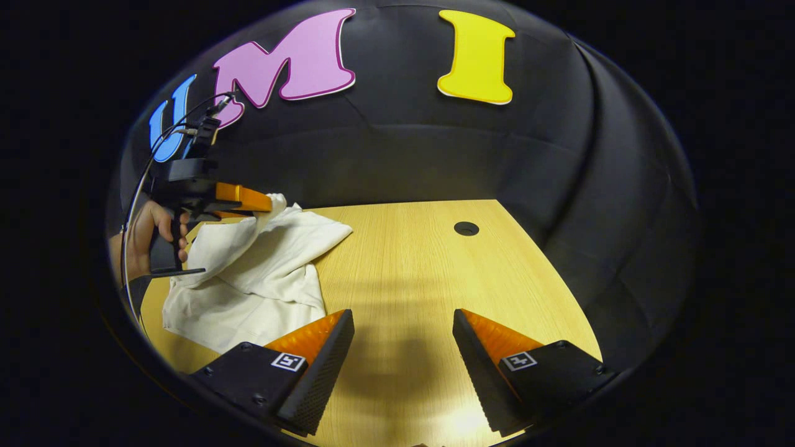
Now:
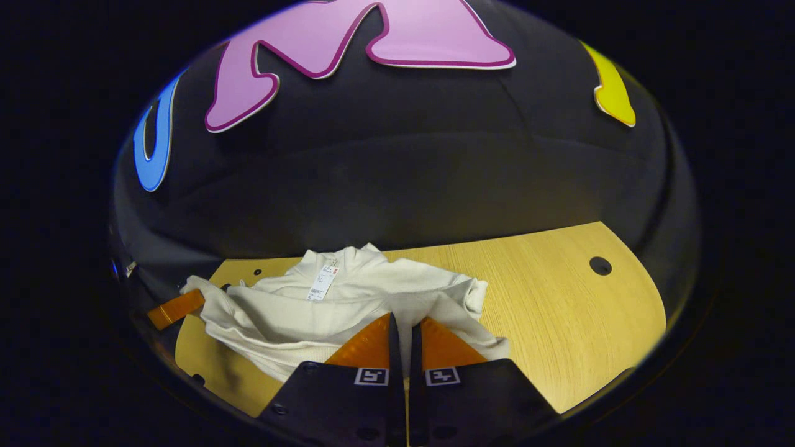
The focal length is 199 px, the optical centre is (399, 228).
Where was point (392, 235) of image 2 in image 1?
[306, 197]
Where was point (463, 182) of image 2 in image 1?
[336, 160]
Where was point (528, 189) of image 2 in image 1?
[388, 164]
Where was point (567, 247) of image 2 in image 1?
[439, 212]
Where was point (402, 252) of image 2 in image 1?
[316, 209]
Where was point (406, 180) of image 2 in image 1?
[304, 160]
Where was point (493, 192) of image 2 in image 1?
[360, 166]
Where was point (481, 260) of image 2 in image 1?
[361, 216]
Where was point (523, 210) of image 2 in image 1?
[393, 180]
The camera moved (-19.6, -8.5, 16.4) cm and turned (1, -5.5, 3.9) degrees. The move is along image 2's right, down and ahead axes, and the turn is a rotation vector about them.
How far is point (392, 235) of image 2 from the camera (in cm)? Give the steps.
Match in image 1: (306, 197)
Lens distortion: too large to triangulate
Depth by eye ≈ 35.3 cm
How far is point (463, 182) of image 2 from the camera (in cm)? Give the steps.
Match in image 1: (336, 160)
Lens distortion: too large to triangulate
Depth by eye ≈ 25.5 cm
